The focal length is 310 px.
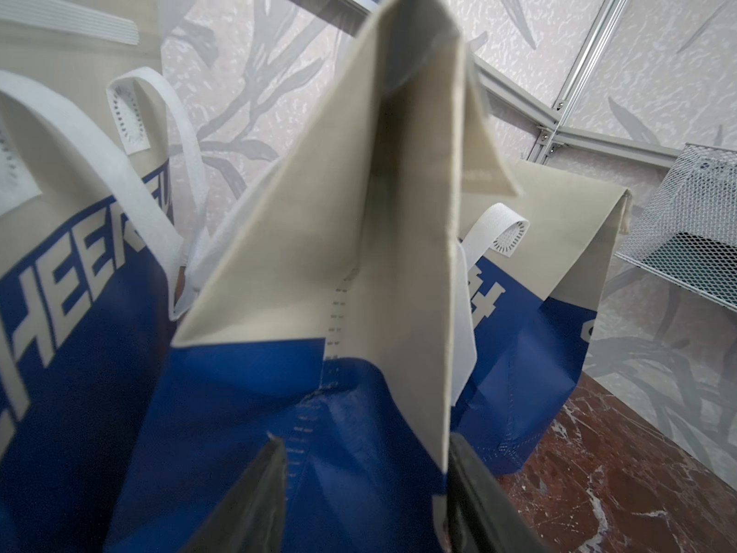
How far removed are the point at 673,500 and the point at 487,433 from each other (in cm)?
32.4

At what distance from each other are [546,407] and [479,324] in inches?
4.02

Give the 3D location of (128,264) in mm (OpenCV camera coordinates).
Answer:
(-123, -6, 157)

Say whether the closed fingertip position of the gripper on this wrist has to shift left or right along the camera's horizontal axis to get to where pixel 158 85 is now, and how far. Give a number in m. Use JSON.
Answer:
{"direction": "left", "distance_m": 0.113}

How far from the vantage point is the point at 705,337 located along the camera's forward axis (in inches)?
20.78

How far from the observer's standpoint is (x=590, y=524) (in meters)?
0.308

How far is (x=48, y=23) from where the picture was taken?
11.7 centimetres

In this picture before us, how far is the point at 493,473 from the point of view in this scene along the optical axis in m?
0.303

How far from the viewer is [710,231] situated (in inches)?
19.16

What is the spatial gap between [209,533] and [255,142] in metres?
0.473

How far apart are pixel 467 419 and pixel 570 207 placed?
0.164m

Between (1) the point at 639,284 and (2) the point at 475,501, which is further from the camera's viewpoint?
(1) the point at 639,284

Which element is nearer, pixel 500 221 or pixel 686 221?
pixel 500 221

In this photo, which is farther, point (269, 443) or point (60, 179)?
point (60, 179)

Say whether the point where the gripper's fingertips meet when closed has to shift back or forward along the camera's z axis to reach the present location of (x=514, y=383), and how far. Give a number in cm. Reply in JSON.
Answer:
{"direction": "forward", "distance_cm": 14.8}

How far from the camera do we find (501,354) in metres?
0.228

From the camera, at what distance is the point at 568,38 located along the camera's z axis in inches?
25.18

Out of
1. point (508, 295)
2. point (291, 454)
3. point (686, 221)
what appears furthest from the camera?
point (686, 221)

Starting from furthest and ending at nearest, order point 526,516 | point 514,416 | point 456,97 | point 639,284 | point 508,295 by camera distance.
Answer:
point 639,284 > point 526,516 > point 514,416 > point 508,295 > point 456,97

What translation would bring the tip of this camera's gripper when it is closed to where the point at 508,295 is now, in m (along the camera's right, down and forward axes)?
(0.104, -0.037, 0.134)

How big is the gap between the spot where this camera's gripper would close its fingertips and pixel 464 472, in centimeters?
3.1

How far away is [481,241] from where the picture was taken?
23.8cm

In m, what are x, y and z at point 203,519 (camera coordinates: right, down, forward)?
(-0.063, 0.086, 0.117)

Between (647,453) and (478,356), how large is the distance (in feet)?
1.345

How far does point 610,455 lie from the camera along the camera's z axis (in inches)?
15.99

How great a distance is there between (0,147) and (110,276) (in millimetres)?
63

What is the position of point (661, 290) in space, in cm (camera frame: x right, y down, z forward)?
(54.0, 2.3, 57.5)
